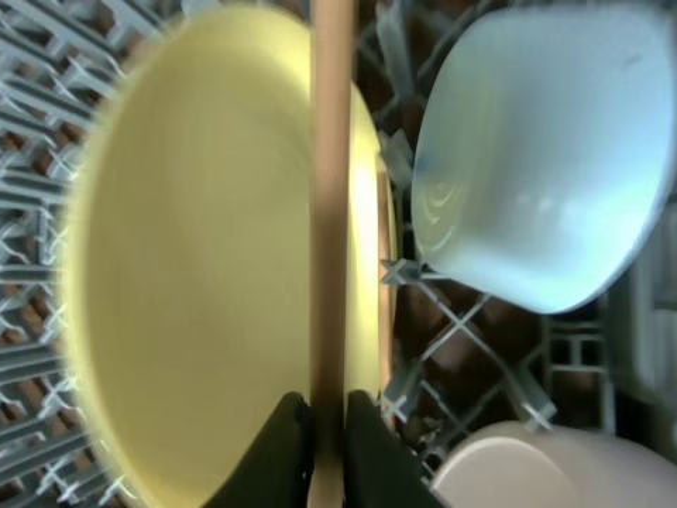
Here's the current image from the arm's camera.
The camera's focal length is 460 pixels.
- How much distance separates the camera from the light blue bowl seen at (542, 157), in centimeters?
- Roughly 13cm.
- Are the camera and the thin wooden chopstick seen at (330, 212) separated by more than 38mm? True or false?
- True
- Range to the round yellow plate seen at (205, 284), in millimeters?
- 145mm.
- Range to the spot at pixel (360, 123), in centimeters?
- Somewhere near 21cm.
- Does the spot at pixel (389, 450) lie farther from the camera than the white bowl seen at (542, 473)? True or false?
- False
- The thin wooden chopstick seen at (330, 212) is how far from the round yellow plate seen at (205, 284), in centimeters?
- The distance is about 7cm.
